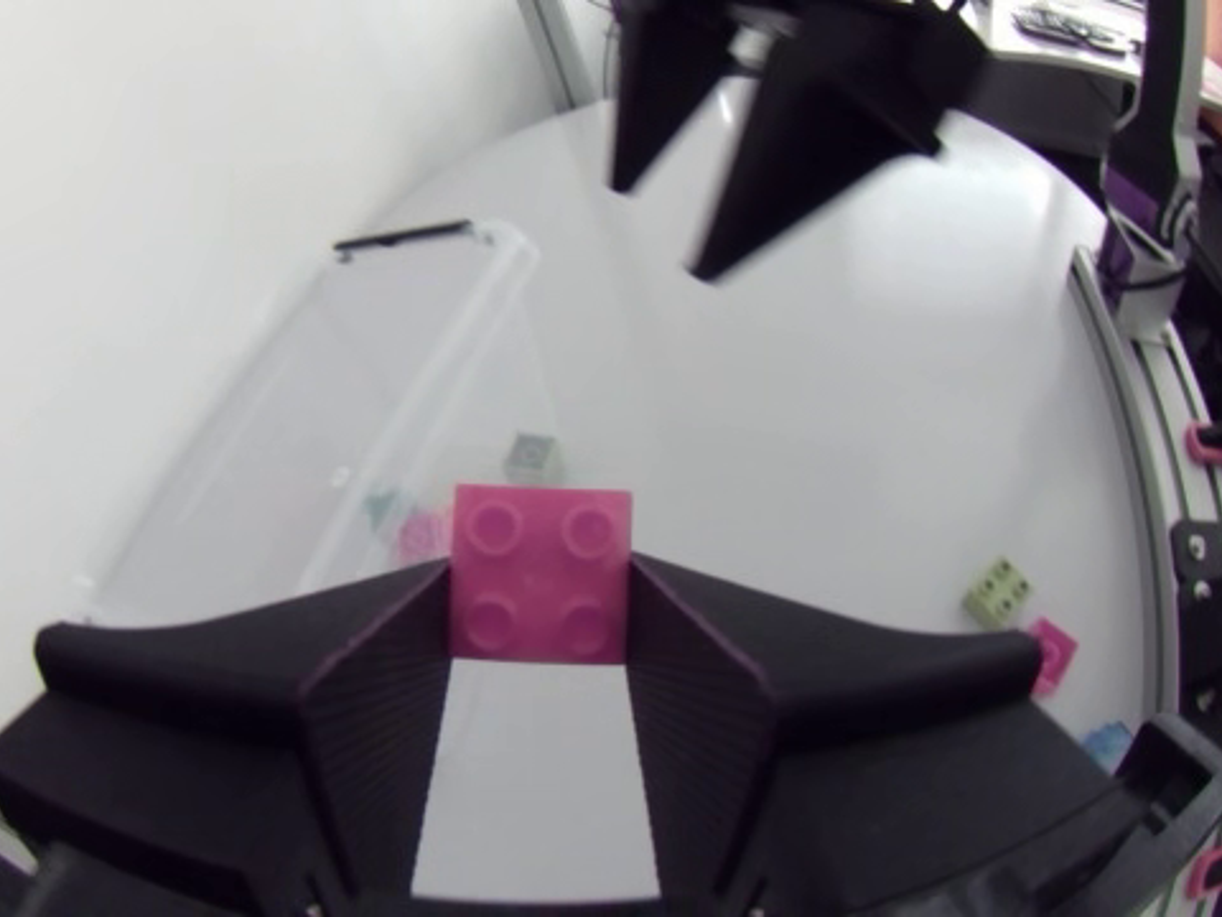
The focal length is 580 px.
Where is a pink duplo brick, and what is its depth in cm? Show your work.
Position in the image: (540, 538)
Opposite edges: (535, 661), (543, 490)
Span in the image = √((543 - 535)² + (661 - 490)²) = 171 px
Actual span ≈ 3.1 cm
Distance = focal length · actual span / span in the image = 580 · 3.1 / 171 = 10.5 cm
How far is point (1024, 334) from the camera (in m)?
0.33
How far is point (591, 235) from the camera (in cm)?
59.2
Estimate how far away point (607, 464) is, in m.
0.39
